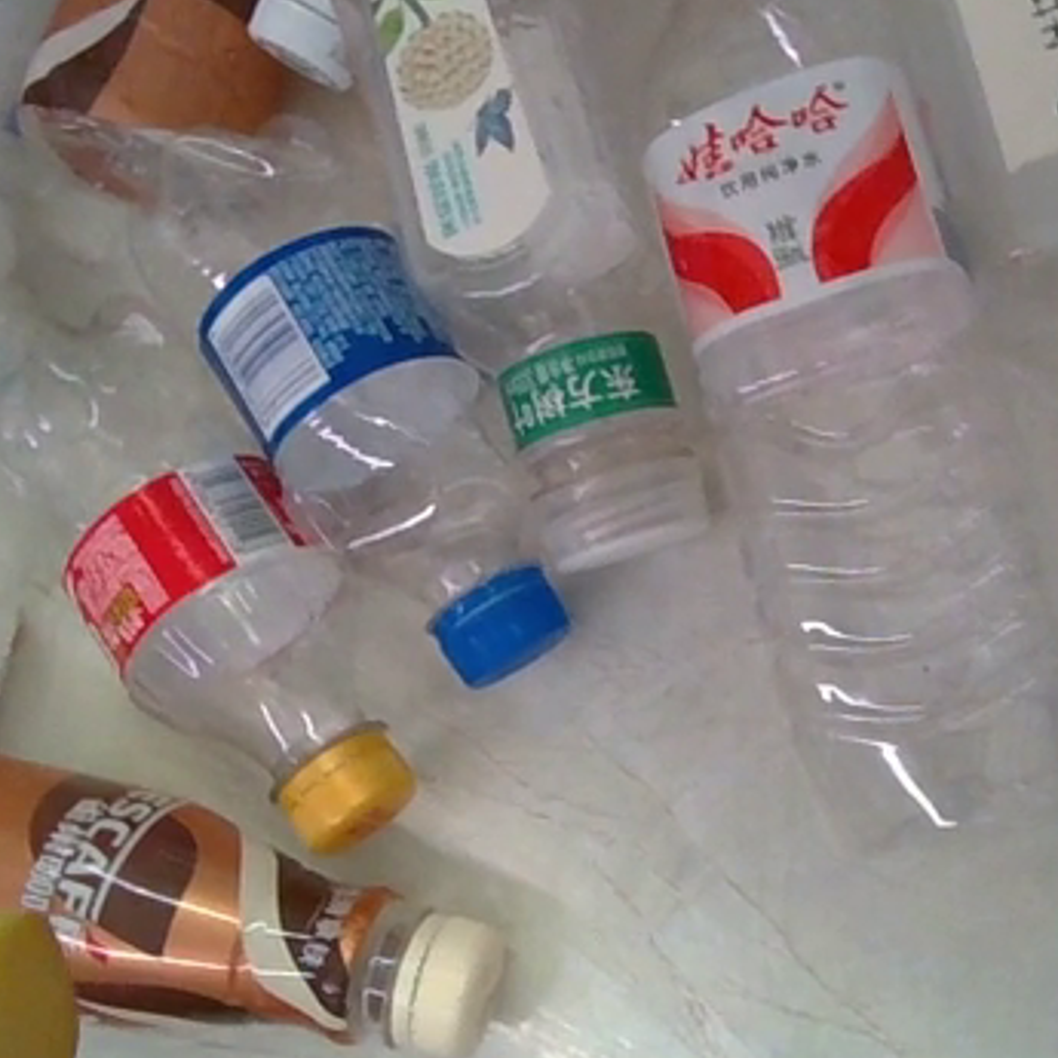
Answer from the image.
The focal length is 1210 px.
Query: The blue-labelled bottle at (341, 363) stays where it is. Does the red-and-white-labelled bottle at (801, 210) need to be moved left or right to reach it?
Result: left
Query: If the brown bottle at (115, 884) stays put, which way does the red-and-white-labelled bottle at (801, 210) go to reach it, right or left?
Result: left
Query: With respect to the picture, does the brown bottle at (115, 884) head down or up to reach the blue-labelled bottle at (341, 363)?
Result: up
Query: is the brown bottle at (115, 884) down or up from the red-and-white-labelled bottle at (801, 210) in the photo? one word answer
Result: down
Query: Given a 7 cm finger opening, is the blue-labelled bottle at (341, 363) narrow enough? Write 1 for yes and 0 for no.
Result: 1
